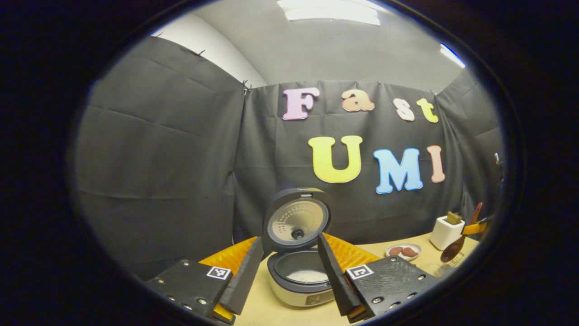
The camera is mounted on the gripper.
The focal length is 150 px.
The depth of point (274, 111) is 106.7cm.
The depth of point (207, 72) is 75.0cm.
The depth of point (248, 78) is 206.0cm.
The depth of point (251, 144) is 101.1cm.
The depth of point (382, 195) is 75.7cm.
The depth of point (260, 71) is 239.7cm.
